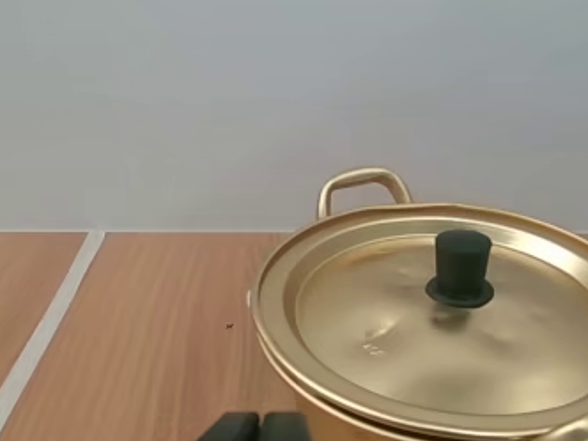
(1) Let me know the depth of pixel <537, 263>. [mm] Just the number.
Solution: 320
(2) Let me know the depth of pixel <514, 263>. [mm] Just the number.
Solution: 315
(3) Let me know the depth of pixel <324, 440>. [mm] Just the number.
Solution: 256
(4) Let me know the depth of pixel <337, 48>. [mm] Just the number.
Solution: 440
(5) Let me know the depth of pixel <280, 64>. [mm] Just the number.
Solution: 446
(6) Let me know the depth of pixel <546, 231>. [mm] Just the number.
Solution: 336
